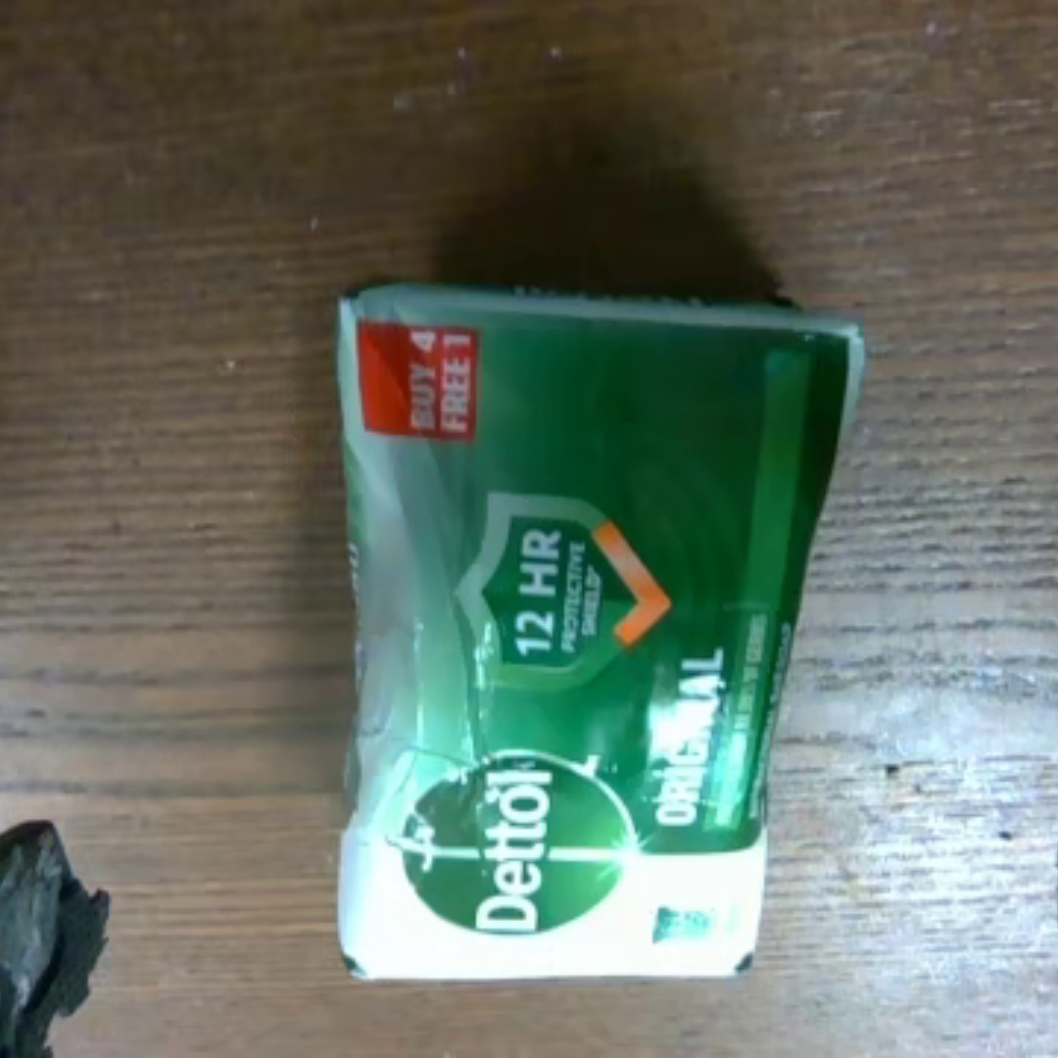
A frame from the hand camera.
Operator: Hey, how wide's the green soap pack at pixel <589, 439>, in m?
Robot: 0.048 m
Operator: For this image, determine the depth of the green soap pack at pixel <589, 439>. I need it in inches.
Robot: 3.9 in
